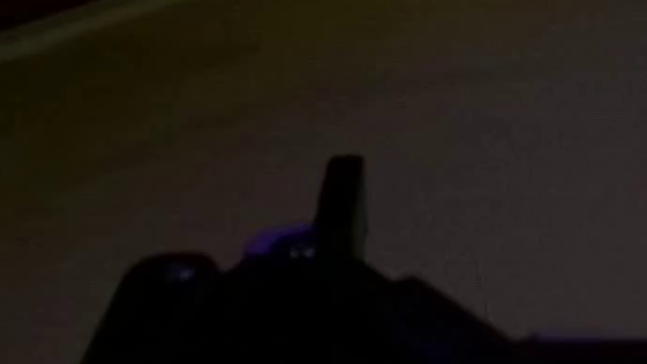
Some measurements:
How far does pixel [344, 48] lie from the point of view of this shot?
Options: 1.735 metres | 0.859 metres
0.859 metres
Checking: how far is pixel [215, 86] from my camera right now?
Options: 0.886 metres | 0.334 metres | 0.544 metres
0.886 metres
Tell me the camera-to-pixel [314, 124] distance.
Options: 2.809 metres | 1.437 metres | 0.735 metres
0.735 metres
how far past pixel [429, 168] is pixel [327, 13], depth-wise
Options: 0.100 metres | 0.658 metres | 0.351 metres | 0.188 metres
0.351 metres
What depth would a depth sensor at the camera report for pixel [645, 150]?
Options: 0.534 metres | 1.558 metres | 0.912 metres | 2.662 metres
0.534 metres
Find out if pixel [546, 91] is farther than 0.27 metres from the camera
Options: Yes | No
Yes
